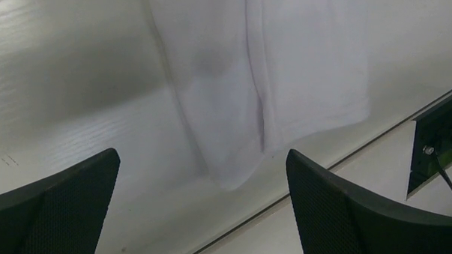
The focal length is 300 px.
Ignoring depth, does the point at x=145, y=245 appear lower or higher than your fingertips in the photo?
lower
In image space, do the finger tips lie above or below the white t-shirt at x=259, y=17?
below
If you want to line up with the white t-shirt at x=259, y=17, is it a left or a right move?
right
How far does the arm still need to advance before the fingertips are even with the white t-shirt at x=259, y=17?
about 104 mm
